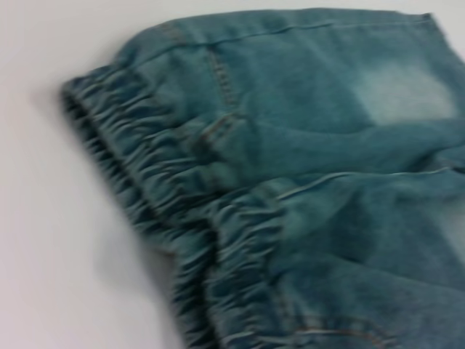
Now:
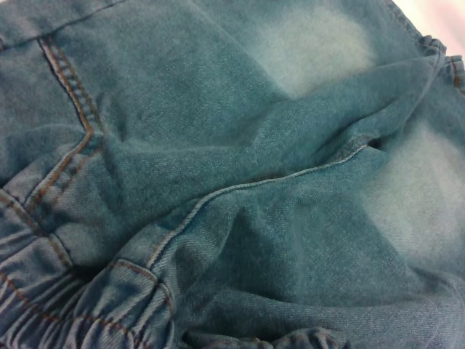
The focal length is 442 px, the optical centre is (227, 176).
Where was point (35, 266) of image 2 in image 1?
[194, 183]
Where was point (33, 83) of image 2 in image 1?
[199, 74]
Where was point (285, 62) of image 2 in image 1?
[380, 102]
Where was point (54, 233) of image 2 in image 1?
[209, 165]
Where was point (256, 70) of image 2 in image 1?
[357, 101]
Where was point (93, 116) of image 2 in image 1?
[235, 106]
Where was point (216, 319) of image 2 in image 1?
[313, 264]
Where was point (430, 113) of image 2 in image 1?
out of view
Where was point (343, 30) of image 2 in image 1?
[432, 90]
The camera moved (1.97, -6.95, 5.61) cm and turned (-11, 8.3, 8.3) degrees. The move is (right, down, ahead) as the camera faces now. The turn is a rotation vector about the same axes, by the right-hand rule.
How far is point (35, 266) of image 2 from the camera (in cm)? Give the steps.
In image 1: (194, 183)
Lens distortion: small
Corrected for the turn = (194, 183) rotated by (11, -8.3, -8.3) degrees = (123, 106)
Disparity in y = 106 - 266 = -160 px
Pixels from centre = 106 - 176 = -70 px
Depth = (focal length * move down - pixels from centre * move ahead) / disparity = (442 * (-6.95) - (-70) * 5.61) / (-160) = (-3071.9 - (-392.7)) / (-160) = -2679.2 / (-160) = 16.7 cm
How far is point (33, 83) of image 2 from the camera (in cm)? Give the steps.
In image 1: (199, 74)
Lens distortion: small
Corrected for the turn = (199, 74) rotated by (11, -8.3, -8.3) degrees = (107, -14)
Disparity in y = -14 - 83 = -97 px
Pixels from centre = -14 - 176 = -190 px
Depth = (focal length * move down - pixels from centre * move ahead) / disparity = (442 * (-6.95) - (-190) * 5.61) / (-97) = (-3071.9 - (-1065.9)) / (-97) = -2006 / (-97) = 20.7 cm
